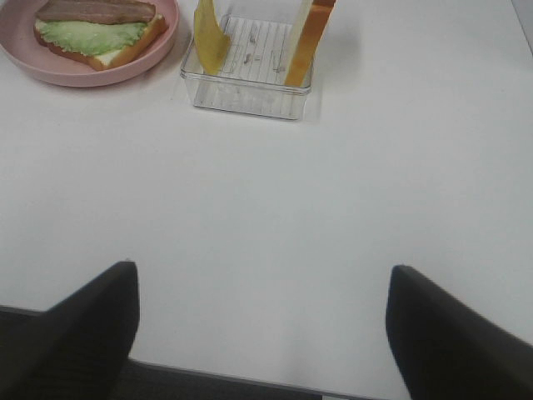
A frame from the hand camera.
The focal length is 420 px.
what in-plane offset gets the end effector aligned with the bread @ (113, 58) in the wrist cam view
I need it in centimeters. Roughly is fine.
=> 16 to the left, then 4 up
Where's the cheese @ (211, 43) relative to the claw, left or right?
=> left
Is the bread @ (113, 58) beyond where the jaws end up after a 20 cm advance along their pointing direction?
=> Yes
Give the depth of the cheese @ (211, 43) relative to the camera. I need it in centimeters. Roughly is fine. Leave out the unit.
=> 47
